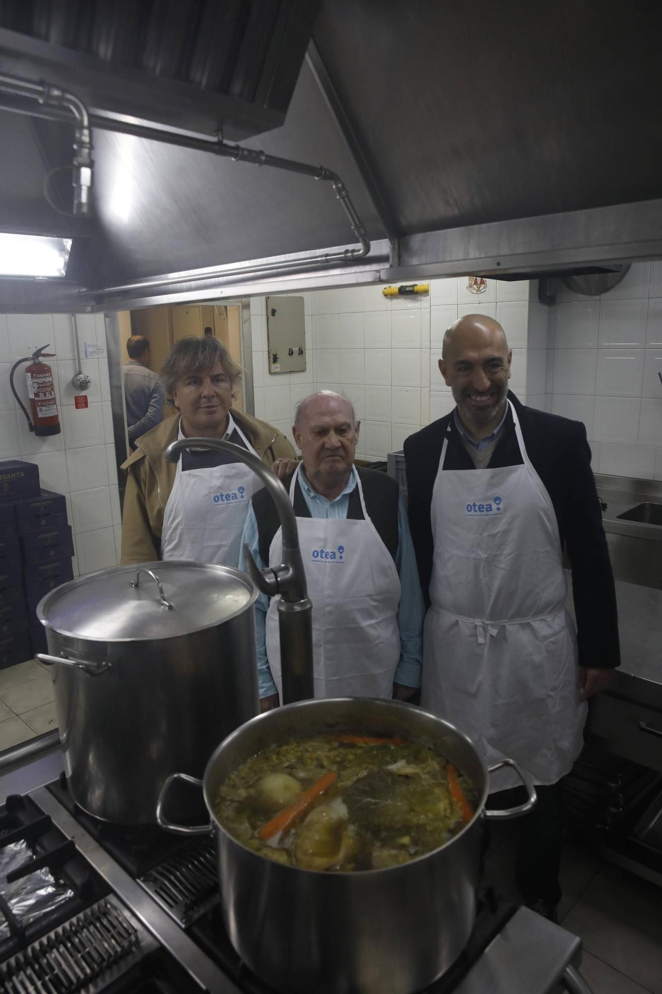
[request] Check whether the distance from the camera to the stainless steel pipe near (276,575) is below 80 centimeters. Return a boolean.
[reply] false
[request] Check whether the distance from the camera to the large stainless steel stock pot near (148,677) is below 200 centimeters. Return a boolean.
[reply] true
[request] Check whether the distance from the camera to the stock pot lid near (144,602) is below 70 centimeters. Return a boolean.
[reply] false
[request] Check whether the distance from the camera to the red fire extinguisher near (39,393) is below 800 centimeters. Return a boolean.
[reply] true
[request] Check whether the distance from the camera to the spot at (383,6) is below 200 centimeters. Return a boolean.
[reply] true
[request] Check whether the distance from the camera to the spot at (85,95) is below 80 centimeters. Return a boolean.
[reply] false
